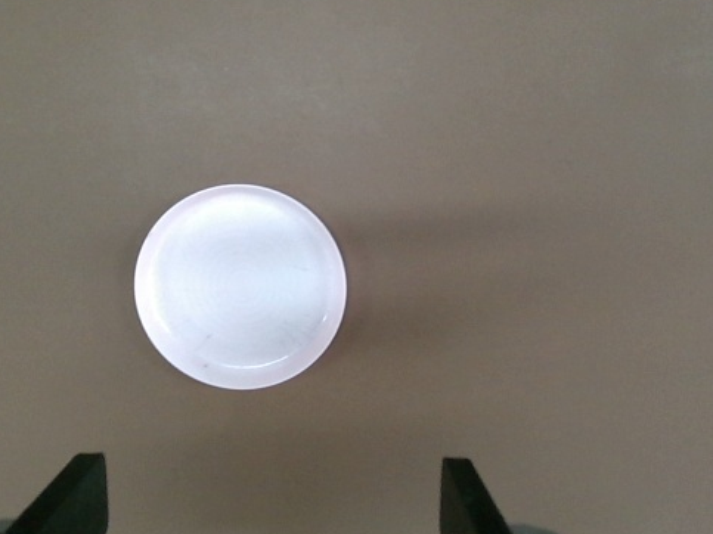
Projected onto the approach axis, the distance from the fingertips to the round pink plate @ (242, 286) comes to 14.0 inches.
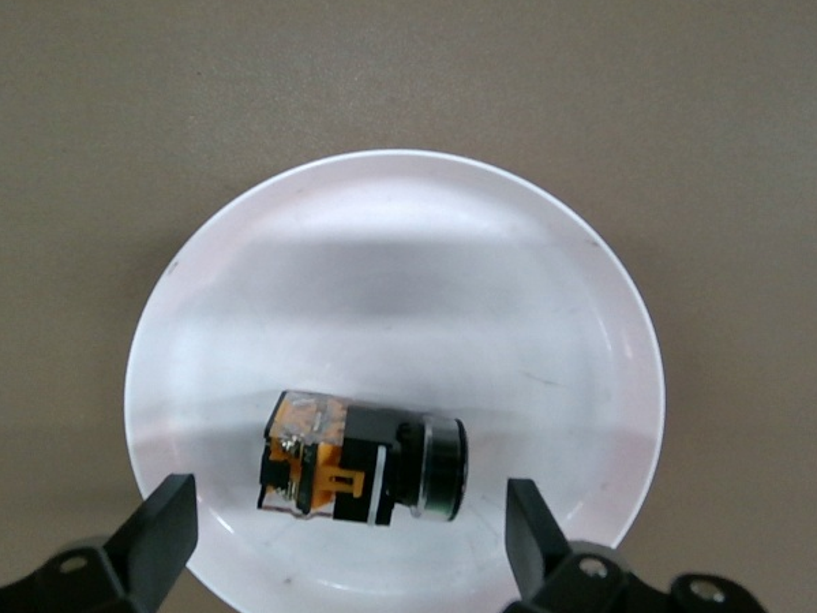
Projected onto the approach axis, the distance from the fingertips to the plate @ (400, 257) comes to 1.2 inches.
